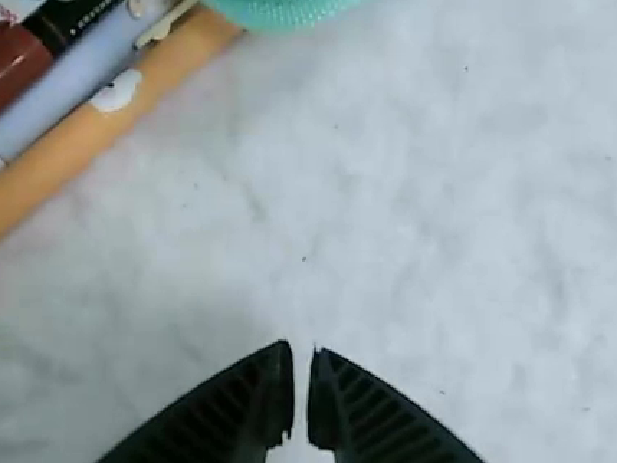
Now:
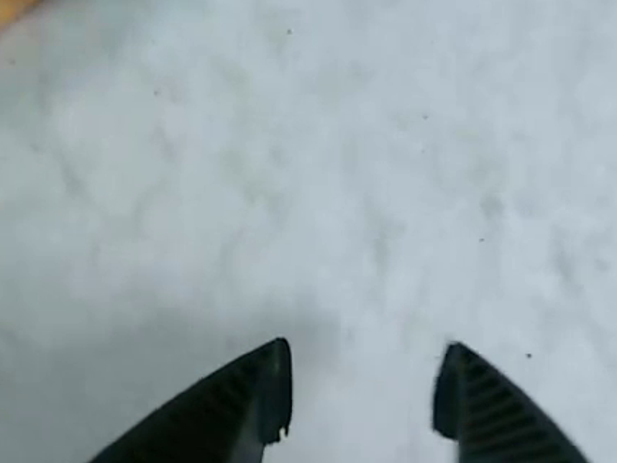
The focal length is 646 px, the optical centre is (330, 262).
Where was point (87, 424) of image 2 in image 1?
hidden
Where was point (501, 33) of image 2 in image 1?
out of view
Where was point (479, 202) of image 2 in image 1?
out of view
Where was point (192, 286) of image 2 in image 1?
[360, 318]
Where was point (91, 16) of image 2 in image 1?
[280, 54]
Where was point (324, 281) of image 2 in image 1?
[491, 321]
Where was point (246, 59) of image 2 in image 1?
[422, 96]
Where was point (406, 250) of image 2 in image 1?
[578, 296]
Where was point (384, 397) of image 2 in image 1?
[549, 447]
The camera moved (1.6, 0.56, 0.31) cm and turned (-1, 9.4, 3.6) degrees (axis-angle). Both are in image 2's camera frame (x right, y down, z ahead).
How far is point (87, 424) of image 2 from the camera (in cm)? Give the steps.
In image 1: hidden, so can't triangulate
Depth by eye ≈ 14.9 cm
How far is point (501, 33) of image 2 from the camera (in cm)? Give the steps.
In image 1: out of view, so can't triangulate
Depth by eye ≈ 20.4 cm
